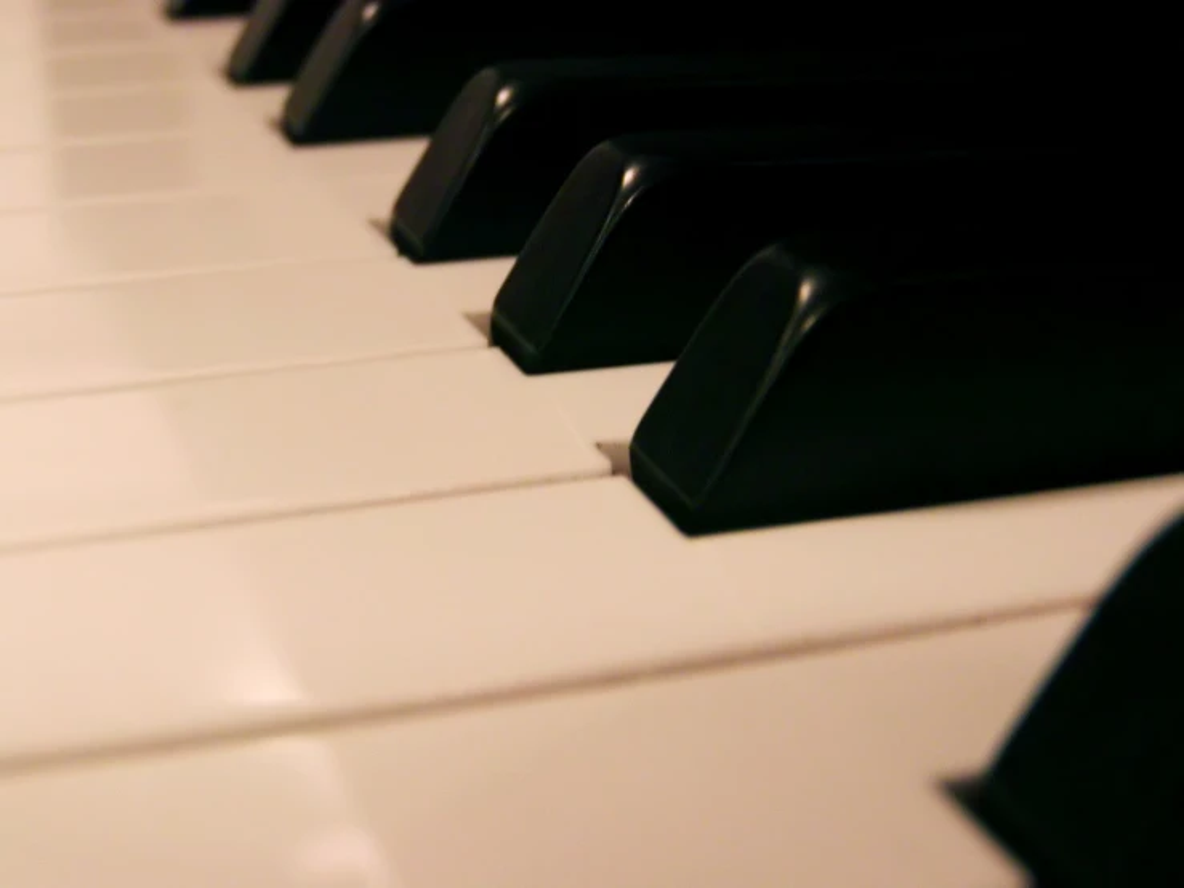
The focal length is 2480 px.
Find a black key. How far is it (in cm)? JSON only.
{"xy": [651, 95], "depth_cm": 19.8}
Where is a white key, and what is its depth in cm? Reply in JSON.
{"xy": [114, 69], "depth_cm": 26.1}
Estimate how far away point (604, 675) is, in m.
0.144
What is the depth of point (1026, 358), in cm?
16.0
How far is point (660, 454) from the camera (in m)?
0.159
